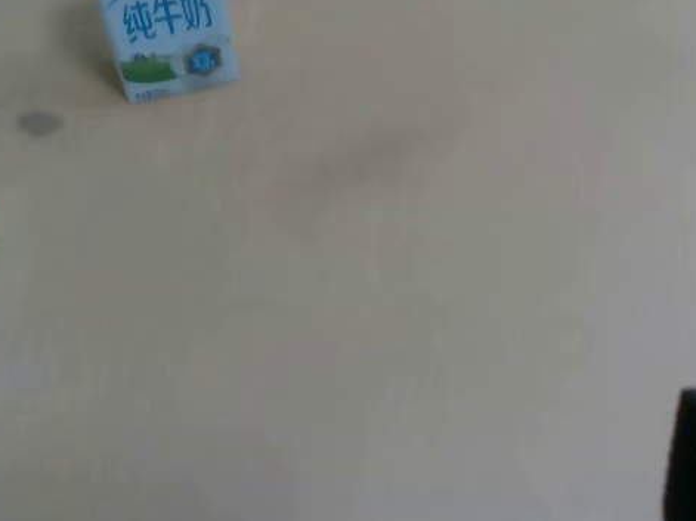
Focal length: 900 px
nearer item, pixel (x=206, y=462) vs pixel (x=645, y=207): pixel (x=206, y=462)
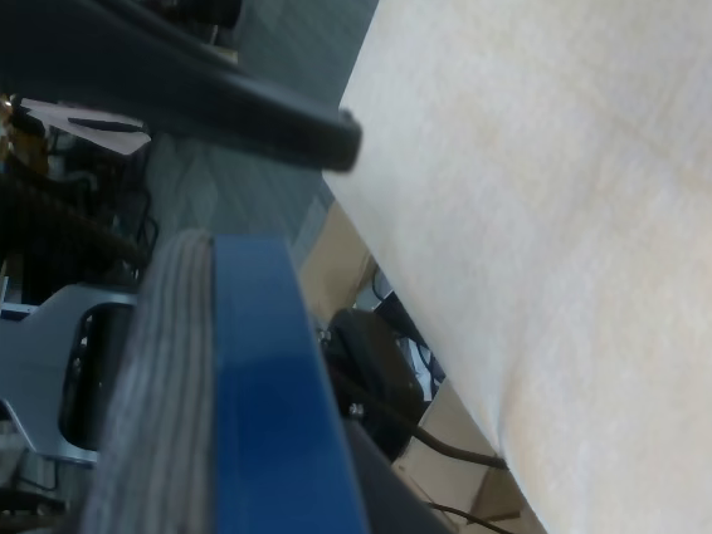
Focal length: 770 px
nearer item, pixel (x=391, y=76) vs pixel (x=300, y=73): pixel (x=391, y=76)
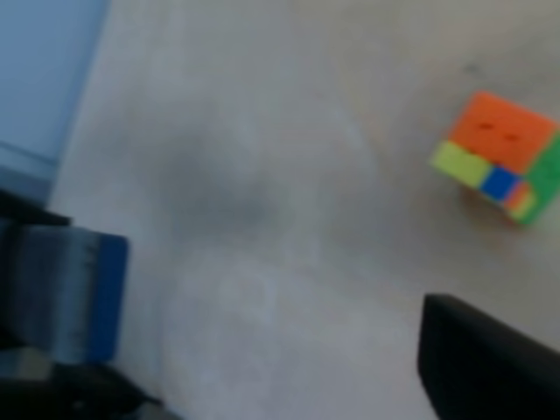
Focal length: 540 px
nearer item, pixel (x=214, y=229) vs pixel (x=353, y=234): pixel (x=353, y=234)
